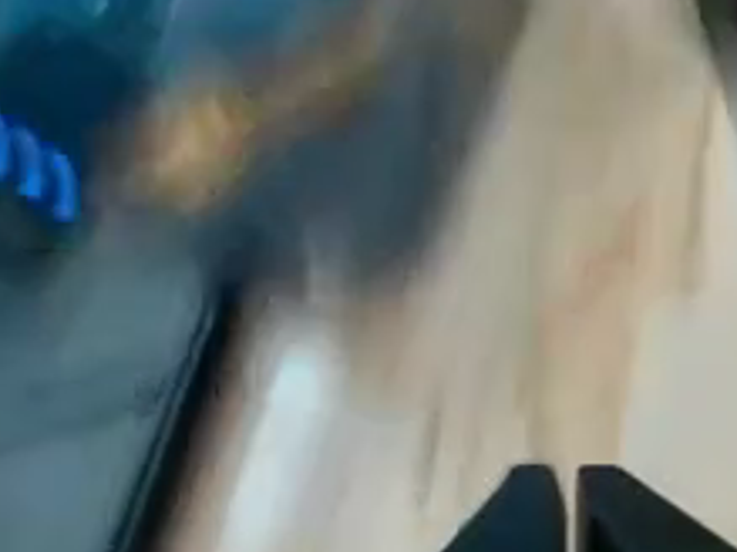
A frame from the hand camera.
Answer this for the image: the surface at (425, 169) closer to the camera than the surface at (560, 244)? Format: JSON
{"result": false}
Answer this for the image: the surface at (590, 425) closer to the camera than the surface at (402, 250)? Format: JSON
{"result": true}
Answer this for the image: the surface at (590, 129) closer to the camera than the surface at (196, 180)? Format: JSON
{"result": true}
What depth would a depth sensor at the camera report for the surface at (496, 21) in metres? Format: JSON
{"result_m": 0.476}
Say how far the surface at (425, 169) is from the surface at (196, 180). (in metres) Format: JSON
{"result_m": 0.092}
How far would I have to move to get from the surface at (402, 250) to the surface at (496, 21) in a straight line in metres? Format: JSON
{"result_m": 0.115}
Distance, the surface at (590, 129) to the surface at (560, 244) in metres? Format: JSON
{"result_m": 0.048}
